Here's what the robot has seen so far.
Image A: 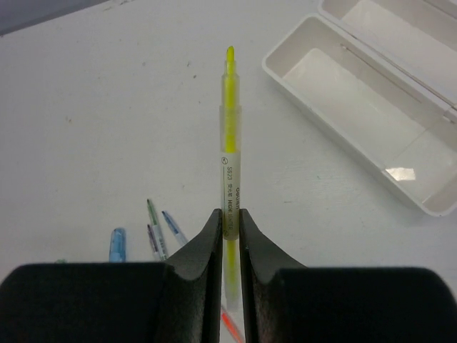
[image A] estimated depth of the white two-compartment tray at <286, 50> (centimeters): 37.1
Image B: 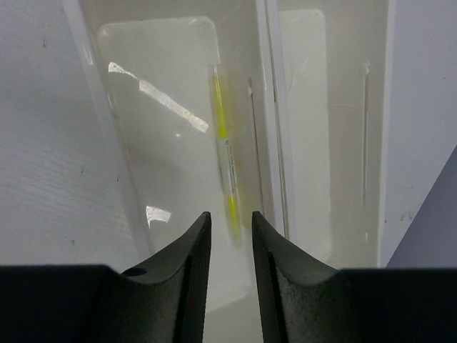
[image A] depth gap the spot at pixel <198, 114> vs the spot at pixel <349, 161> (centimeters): 7.9
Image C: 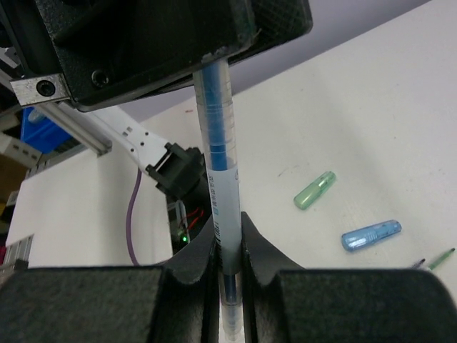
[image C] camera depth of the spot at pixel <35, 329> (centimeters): 3.0
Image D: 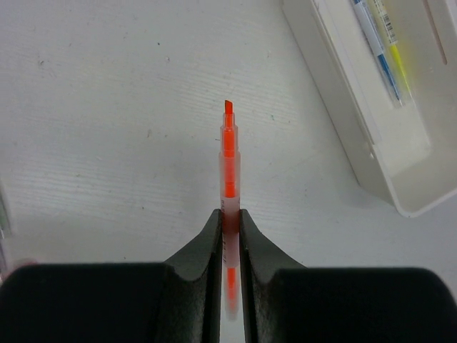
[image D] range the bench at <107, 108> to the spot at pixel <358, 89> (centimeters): 20.2
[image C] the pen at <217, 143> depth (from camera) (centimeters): 8.5
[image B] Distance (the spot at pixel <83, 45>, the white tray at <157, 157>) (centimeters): 9.6
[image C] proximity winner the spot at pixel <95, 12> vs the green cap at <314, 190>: spot at pixel <95, 12>
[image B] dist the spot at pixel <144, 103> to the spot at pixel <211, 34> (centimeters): 6.7
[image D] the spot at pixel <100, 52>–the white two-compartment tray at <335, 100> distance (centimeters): 20.0
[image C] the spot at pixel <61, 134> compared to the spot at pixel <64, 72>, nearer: spot at pixel <64, 72>
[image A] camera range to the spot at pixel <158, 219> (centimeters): 43.6
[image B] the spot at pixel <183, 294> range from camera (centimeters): 6.8
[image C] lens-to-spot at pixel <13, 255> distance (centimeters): 68.2
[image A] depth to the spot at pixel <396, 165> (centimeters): 34.8
